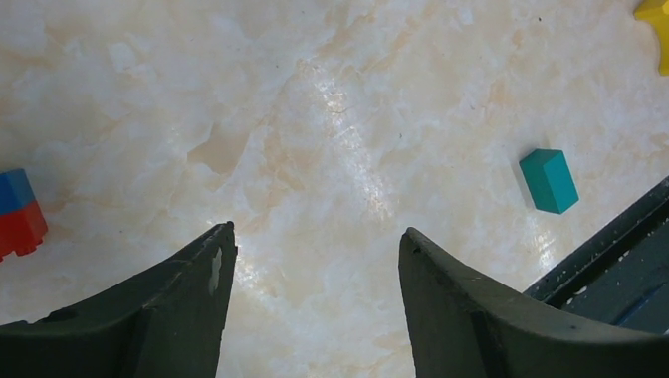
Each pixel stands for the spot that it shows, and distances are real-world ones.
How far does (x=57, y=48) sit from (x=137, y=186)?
0.089 m

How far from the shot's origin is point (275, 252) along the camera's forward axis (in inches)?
11.80

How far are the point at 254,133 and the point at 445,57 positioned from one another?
0.532ft

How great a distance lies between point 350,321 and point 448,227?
110 millimetres

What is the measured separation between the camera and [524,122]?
376 millimetres

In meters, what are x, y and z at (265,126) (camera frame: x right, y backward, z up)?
(-0.047, -0.285, 0.042)

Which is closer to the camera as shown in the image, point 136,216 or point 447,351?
point 447,351

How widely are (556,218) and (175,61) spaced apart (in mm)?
352

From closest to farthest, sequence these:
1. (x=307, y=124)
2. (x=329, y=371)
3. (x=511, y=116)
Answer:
(x=307, y=124) → (x=329, y=371) → (x=511, y=116)

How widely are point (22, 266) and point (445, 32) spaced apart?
32.6 cm

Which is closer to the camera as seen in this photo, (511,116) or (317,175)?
(317,175)

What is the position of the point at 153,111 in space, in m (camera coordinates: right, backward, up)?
(-0.110, -0.256, 0.047)

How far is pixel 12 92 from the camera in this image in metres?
0.226

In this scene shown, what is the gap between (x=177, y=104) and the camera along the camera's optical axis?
0.261 metres

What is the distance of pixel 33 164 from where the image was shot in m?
0.234

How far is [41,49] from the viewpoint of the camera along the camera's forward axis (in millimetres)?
228

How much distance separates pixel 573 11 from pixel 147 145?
0.371 metres

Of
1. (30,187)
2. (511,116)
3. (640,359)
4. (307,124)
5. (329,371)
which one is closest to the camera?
(640,359)

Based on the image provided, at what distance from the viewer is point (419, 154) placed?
337 mm

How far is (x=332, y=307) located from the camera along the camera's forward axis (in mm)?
323

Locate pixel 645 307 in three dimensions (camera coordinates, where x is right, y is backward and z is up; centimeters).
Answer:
(32.8, -46.8, -12.6)

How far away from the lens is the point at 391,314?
346mm
